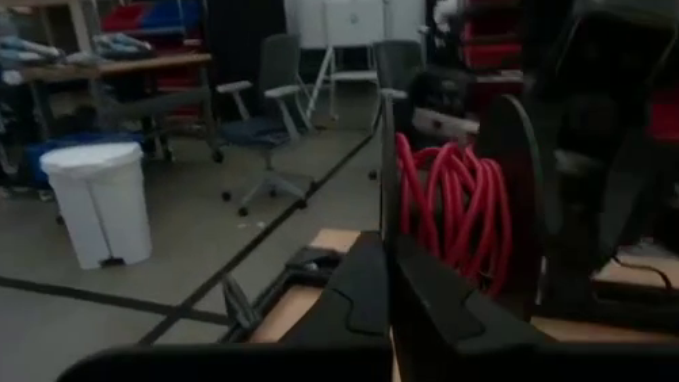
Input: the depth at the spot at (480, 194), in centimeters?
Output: Somewhere near 12.9 centimeters.
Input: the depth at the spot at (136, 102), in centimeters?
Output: Somewhere near 337.1 centimeters.
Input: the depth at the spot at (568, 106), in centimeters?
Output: Somewhere near 22.1 centimeters.
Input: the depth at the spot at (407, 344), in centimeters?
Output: Somewhere near 8.6 centimeters.
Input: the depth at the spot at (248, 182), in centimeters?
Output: Somewhere near 348.8 centimeters.
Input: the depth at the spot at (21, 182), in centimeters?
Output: Somewhere near 340.4 centimeters.
